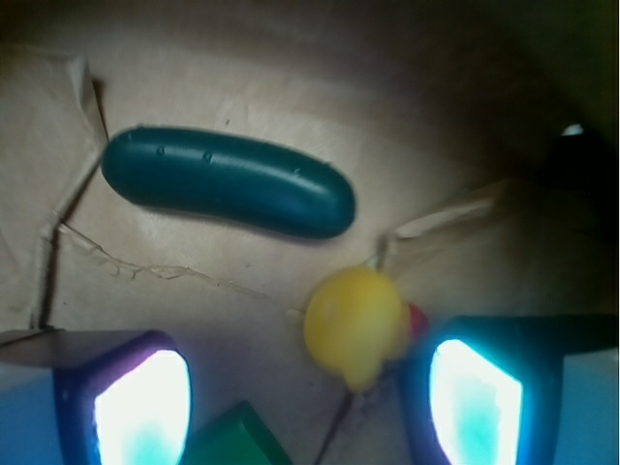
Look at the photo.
Q: What's the range from the camera to the surface at (313, 339) (m)?
A: Approx. 0.088 metres.
Q: Tell me by how much the surface at (287, 275) is farther from the camera than the surface at (370, 373). Report lengths in m.
A: Approx. 0.022 metres.
Q: The surface at (450, 271) vs the surface at (116, 139), which is nearer the lens?
A: The surface at (116, 139).
Q: The surface at (41, 257) — depth (m)?
A: Approx. 0.099 metres.
Q: How far is it from the surface at (301, 116) over to the surface at (287, 275) (m)?
A: Approx. 0.052 metres.
Q: Tell me if the surface at (301, 116) is nearer to the camera than 0.05 metres.
A: No.
Q: Find the distance between the surface at (313, 339) and the surface at (450, 271). Report lengths in m.
A: Approx. 0.053 metres.
